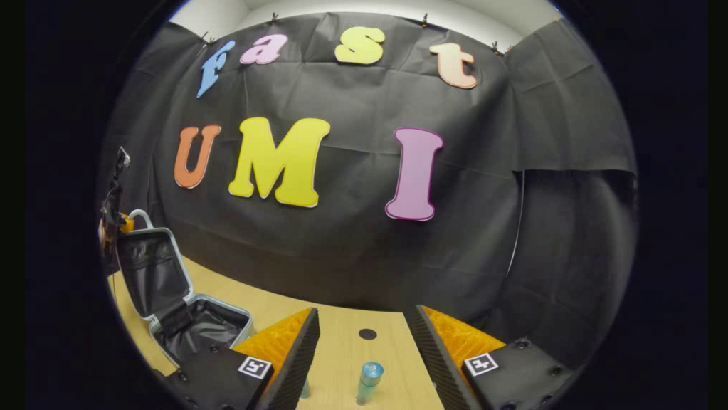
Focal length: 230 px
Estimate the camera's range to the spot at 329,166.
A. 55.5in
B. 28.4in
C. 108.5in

B. 28.4in

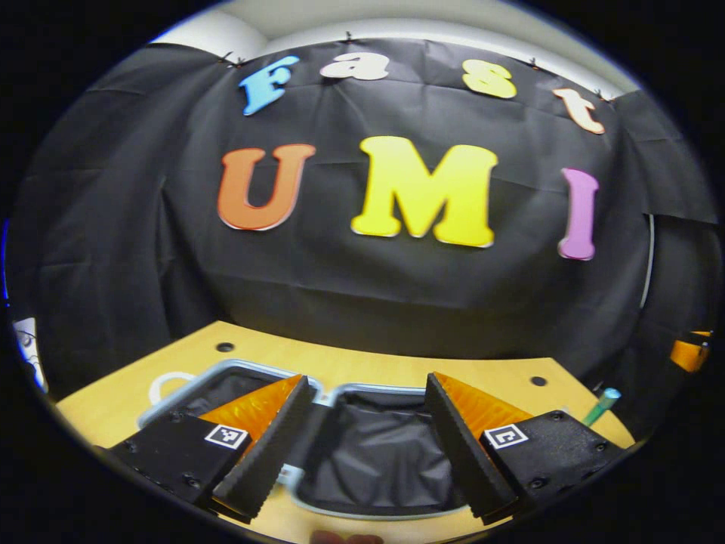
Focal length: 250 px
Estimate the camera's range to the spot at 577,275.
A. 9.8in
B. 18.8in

B. 18.8in

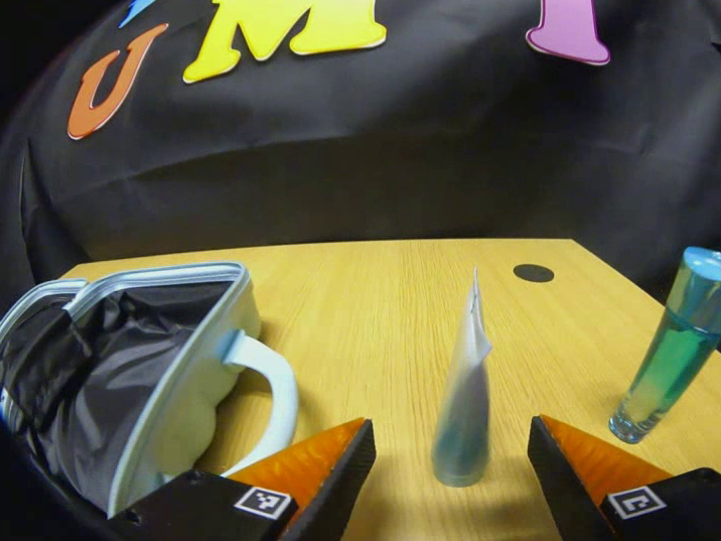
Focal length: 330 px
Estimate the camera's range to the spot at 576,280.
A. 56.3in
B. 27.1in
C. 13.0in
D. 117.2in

C. 13.0in

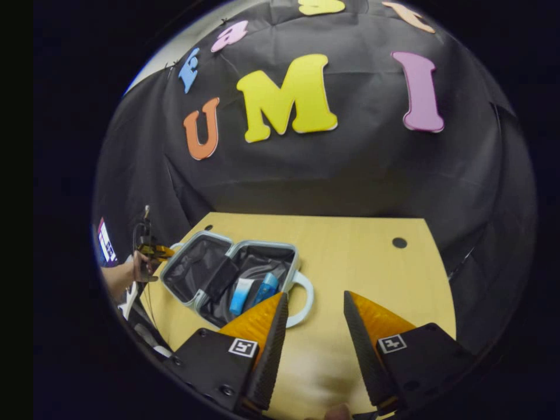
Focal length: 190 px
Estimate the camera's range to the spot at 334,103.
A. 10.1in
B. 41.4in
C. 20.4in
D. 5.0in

C. 20.4in

